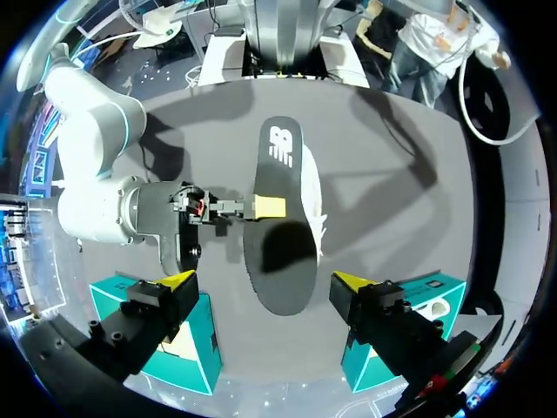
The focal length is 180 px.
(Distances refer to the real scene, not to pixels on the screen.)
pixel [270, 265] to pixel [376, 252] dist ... 36.0 centimeters.
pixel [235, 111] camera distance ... 44.8 centimeters.
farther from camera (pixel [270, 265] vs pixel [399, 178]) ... Pixel [399, 178].
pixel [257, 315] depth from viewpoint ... 43.0 centimeters.
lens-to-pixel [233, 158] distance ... 44.4 centimeters.
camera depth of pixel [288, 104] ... 44.6 centimeters.
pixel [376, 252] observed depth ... 43.0 centimeters.
